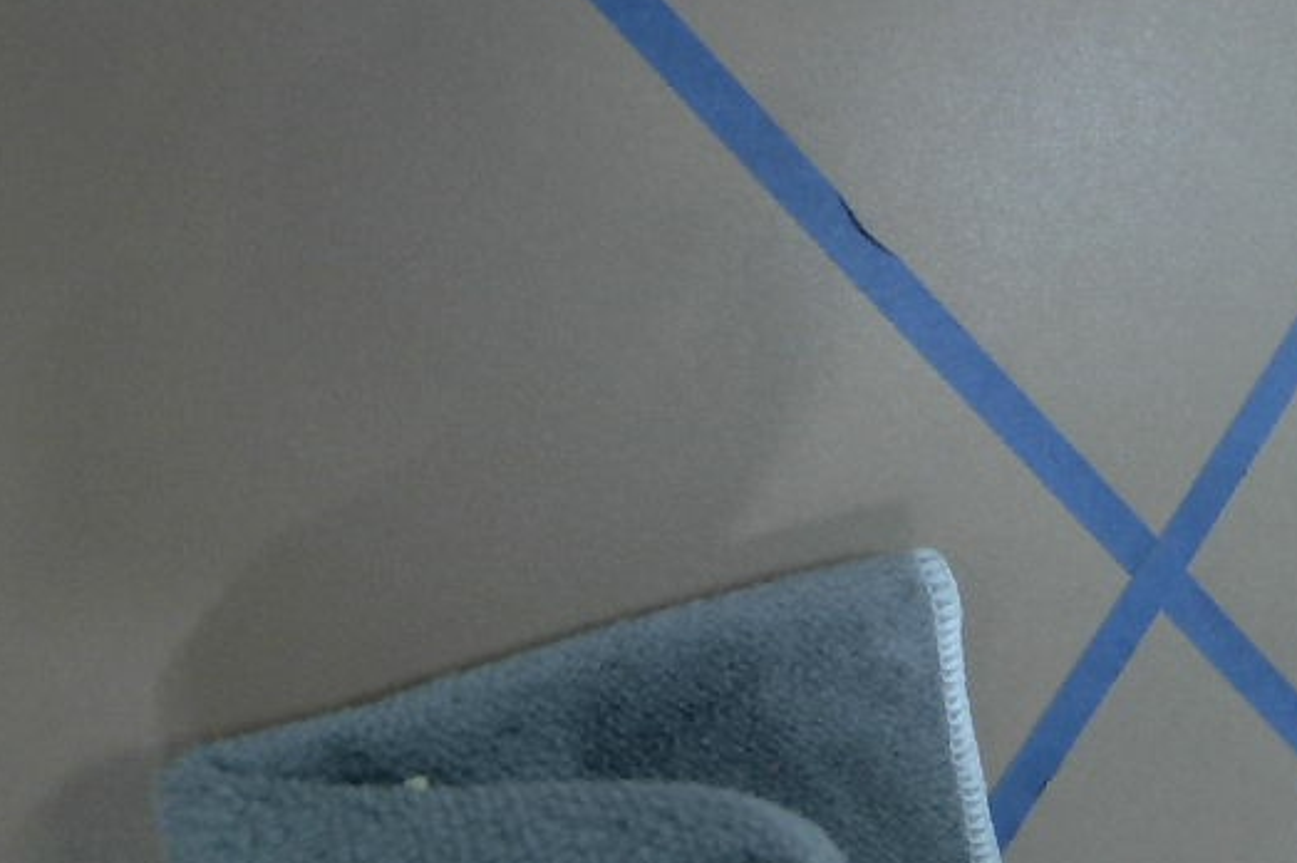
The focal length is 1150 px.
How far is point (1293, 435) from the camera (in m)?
0.252
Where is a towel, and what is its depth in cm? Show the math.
Location: (752, 752)
Opposite edges: (168, 851), (973, 733)
Size in the image = sqrt((973 - 168)**2 + (851 - 733)**2) = 814 px
True size ~ 13.0 cm
Distance = focal length * true size / size in the image = 1150 * 13.0 / 814 = 18.4 cm
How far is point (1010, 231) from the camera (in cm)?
22.6
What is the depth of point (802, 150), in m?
0.209
